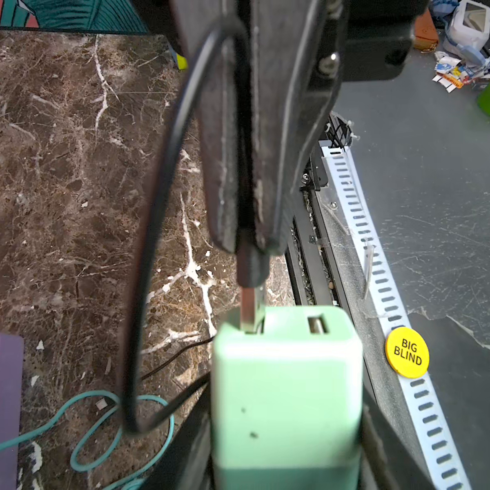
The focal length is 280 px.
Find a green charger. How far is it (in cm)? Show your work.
Pixel: (285, 394)
Edges: (211, 397), (361, 397)
Size in pixels = 361 - 211 = 150 px
Real size ≈ 3.9 cm
Distance from the camera = focal length * real size / size in pixels = 280 * 3.9 / 150 = 7.3 cm
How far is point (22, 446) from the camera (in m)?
0.232
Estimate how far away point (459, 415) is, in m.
0.298
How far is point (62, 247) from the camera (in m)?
0.306
